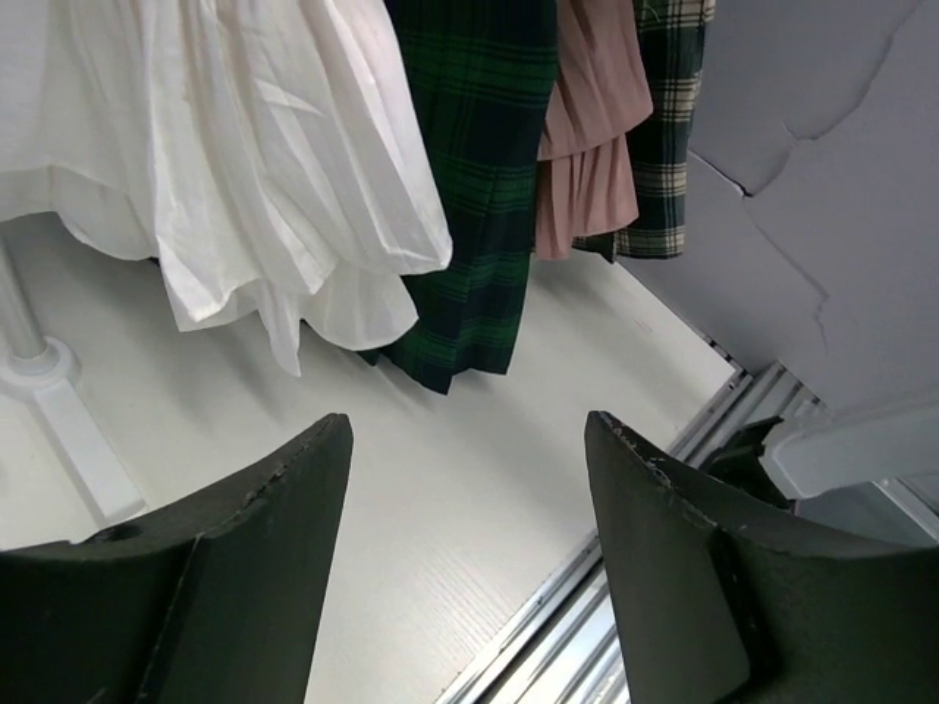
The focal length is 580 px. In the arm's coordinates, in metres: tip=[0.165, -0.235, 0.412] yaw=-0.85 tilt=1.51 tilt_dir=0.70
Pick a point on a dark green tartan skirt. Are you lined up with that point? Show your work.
Dark green tartan skirt: at (480, 57)
Going straight down, the gripper lands at: (333, 656)
Gap right in the image ~ 0.023 m
Gap up in the image ~ 0.283 m
Image right, in the arm's axes = (cos(yaw), sin(yaw)) = (cos(-0.85), sin(-0.85)) = (0.660, -0.751)
Image up, in the arm's axes = (-sin(yaw), cos(yaw)) = (0.751, 0.660)
Move = gap right * image right + gap up * image up = 0.023 * (0.660, -0.751) + 0.283 * (0.751, 0.660) = (0.228, 0.170) m
Target = tip + move = (0.165, -0.235) + (0.228, 0.170) = (0.393, -0.065) m
Distance to move = sqrt(0.228**2 + 0.170**2) = 0.284 m
Lined up (within 0.02 m)? 0.284 >= 0.02, so no
